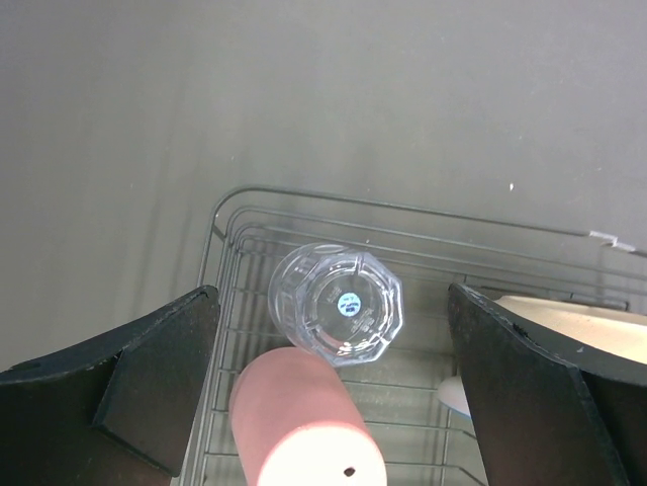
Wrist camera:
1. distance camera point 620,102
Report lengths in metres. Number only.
0.415
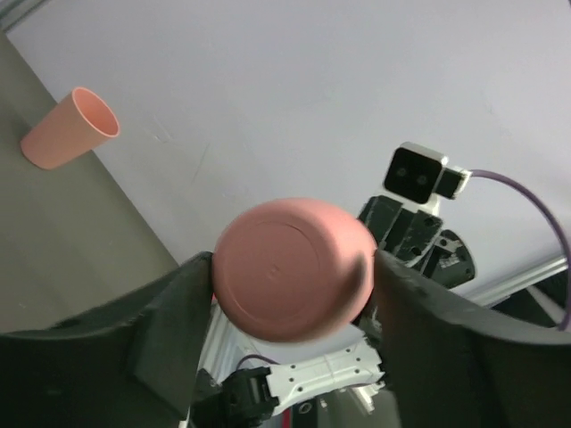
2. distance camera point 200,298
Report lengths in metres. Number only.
0.121
